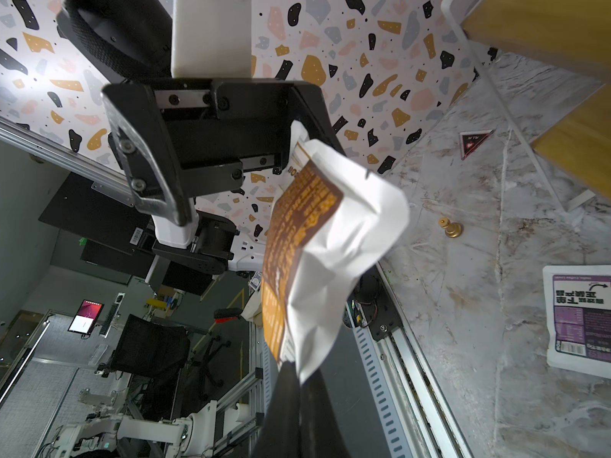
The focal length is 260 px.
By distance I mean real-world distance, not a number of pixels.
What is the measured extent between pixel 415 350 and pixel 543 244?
254 millimetres

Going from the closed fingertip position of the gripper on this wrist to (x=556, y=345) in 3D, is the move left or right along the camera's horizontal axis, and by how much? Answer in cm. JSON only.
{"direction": "right", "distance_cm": 31.9}

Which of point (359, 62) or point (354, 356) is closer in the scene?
point (354, 356)

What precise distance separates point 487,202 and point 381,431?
428 mm

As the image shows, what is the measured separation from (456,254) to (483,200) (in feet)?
0.345

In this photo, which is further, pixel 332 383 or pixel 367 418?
pixel 332 383

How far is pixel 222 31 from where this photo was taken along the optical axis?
0.143 meters

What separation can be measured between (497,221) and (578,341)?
0.191 metres

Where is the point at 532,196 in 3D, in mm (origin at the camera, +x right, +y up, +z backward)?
(366, 49, -421)

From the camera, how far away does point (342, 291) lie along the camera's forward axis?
83 mm

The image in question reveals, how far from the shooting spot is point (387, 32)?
22.63 inches

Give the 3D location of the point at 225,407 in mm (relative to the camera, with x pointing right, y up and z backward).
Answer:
(-274, -570, -877)

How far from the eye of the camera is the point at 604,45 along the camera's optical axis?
0.124 meters

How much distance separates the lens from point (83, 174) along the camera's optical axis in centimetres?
61.1

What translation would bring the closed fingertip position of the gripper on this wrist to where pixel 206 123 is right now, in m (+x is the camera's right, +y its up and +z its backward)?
(-0.057, 0.107, -0.053)

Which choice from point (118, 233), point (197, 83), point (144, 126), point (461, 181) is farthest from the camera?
point (118, 233)

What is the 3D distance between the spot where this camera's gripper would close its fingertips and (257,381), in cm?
81.4

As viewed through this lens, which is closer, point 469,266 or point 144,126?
point 144,126

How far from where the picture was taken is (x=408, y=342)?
0.491 metres

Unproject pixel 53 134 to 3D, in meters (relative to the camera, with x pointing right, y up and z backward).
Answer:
(-0.585, 0.203, -0.582)

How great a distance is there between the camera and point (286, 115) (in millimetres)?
181

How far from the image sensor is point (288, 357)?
3.33 inches

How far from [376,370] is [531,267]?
0.311m

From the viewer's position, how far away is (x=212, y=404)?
0.918m

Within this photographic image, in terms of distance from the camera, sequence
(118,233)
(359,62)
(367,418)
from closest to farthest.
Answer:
(367,418) → (359,62) → (118,233)

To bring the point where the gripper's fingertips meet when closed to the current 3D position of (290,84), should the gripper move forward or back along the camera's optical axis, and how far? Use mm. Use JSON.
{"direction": "forward", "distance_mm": 80}

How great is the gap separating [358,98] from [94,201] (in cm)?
77.8
